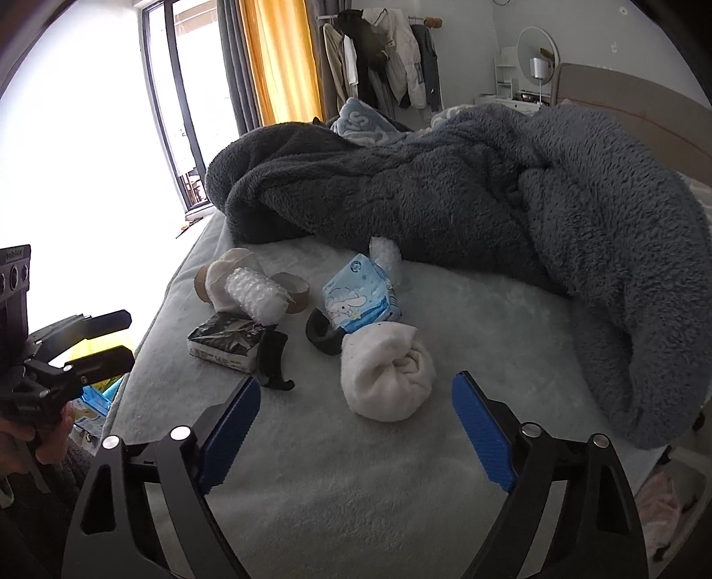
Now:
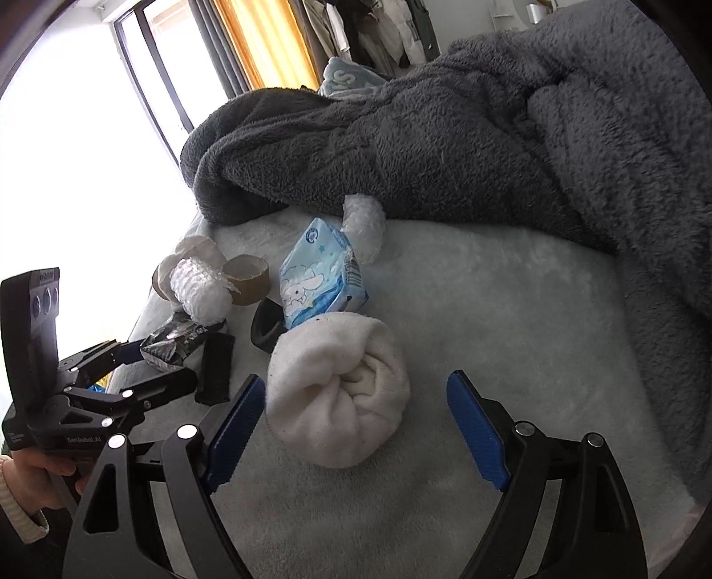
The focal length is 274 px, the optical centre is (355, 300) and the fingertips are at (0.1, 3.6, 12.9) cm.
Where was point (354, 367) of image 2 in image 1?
[404, 355]
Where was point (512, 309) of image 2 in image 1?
[495, 330]
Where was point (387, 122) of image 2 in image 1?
[408, 180]
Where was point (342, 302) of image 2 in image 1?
[386, 316]
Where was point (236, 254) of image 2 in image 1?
[275, 271]
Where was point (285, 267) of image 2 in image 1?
[329, 288]
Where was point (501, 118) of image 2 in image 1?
[497, 188]
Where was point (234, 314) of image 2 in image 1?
[283, 319]
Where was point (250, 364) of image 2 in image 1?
[303, 359]
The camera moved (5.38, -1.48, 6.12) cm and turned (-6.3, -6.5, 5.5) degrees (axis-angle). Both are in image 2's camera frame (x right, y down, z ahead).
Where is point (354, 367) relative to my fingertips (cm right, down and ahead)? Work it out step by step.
Match in image 1: (404, 355)
Lens distortion: small
Corrected for the turn = (404, 355) rotated by (6.3, 6.5, -5.5) degrees = (440, 319)
Parallax in x = 440 - 354 = 86 px
Pixels from centre = 440 - 355 = 85 px
Depth = (focal length * move right - pixels from centre * move ahead) / parallax = (274 * 5.38 - 85 * 6.12) / 86 = (1474.12 - 520.2) / 86 = 953.92 / 86 = 11.1 cm
Right of the camera = (x - centre x) * depth / focal length = (354 - 355) * 11.1 / 274 = 0.0 cm
Down from the camera = (y - centre y) * depth / focal length = (367 - 300) * 11.1 / 274 = 2.7 cm
From the fingertips = (right, down, depth) - fingertips = (0.0, 2.7, 11.1) - (0.1, 3.6, 12.9) = (-0.1, -0.9, -1.8) cm
If I closed now, would that point be between the fingertips? maybe
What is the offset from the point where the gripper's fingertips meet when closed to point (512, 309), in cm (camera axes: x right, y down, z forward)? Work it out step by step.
Match in image 1: (495, 330)
Lens distortion: significant, but it mostly cancels in the depth
Corrected for the turn = (495, 330) rotated by (6.3, 6.5, -5.5) degrees = (537, 285)
Parallax in x = 537 - 512 = 25 px
Pixels from centre = 537 - 355 = 182 px
Depth = (focal length * move right - pixels from centre * move ahead) / parallax = (274 * 5.38 - 182 * 6.12) / 25 = (1474.12 - 1113.84) / 25 = 360.28 / 25 = 14.4 cm
Right of the camera ≈ 9.4 cm
Down from the camera ≈ 0.6 cm
From the fingertips = (right, down, depth) - fingertips = (9.4, 0.6, 14.4) - (0.1, 3.6, 12.9) = (9.3, -3.0, 1.5) cm
If I closed now, would that point be between the fingertips? no
